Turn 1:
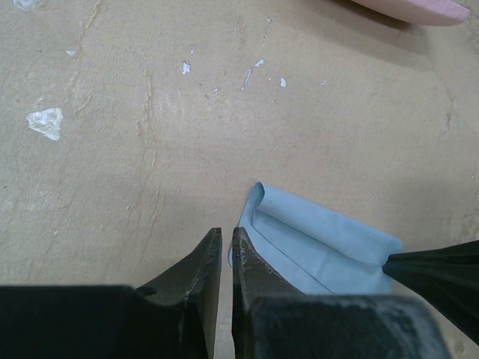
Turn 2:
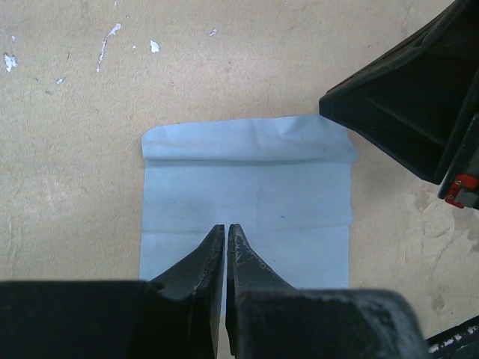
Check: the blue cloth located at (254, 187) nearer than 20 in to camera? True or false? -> true
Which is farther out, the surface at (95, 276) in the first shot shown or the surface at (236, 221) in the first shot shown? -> the surface at (236, 221) in the first shot shown
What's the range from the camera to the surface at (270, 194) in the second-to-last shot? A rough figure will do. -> 8 in
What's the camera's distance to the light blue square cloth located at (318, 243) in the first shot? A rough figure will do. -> 8 in
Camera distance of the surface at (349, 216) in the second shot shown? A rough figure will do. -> 8 in
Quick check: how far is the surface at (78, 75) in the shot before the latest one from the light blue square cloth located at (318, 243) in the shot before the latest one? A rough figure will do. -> 7 in
